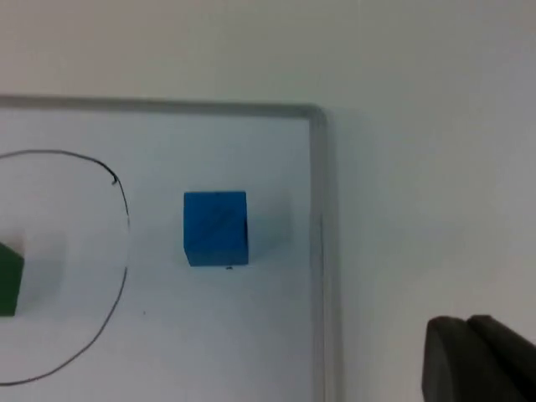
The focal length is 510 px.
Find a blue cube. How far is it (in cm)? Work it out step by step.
Location: (214, 215)
Edge pixels: (183, 229), (247, 229)
Apparent span = 247 - 183 = 64 px
Real span ~ 4.8 cm
Depth = focal length * real span / apparent span = 510 * 4.8 / 64 = 38.2 cm
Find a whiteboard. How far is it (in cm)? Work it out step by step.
Location: (193, 334)
Edge pixels: (20, 250), (321, 250)
Apparent span = 321 - 20 = 301 px
Real span ~ 25.1 cm
Depth = focal length * real span / apparent span = 510 * 25.1 / 301 = 42.5 cm
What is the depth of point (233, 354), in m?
0.397
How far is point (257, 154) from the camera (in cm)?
46.9
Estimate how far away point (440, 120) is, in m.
0.492
